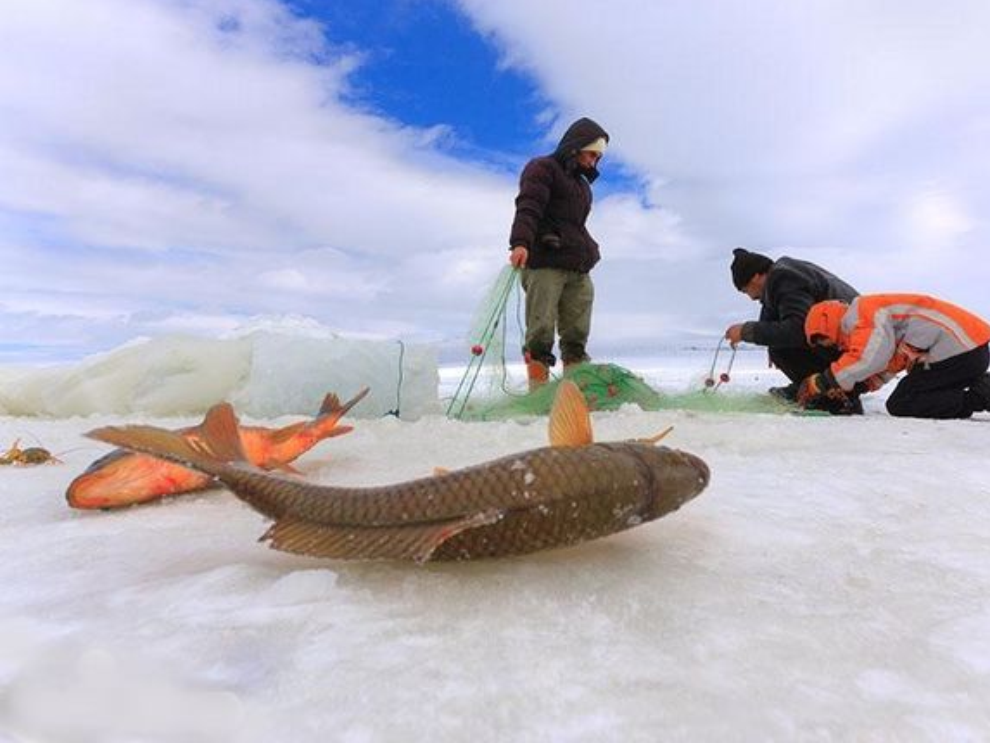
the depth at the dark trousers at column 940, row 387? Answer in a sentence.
In this image, the depth of the dark trousers at column 940, row 387 is roughly 14.9 feet.
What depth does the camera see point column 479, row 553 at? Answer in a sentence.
The camera depth at point column 479, row 553 is 6.1 feet.
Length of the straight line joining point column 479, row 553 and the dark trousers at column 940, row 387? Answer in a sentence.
A straight line from point column 479, row 553 to the dark trousers at column 940, row 387 would be 11.1 feet long.
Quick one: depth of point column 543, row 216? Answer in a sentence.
The distance between the lens and point column 543, row 216 is 17.8 feet.
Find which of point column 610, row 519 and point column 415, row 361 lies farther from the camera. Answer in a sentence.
In this photo, of point column 610, row 519 and point column 415, row 361, the more distant one is point column 415, row 361.
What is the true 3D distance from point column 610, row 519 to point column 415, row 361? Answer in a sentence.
Point column 610, row 519 and point column 415, row 361 sit about 9.2 feet from each other.
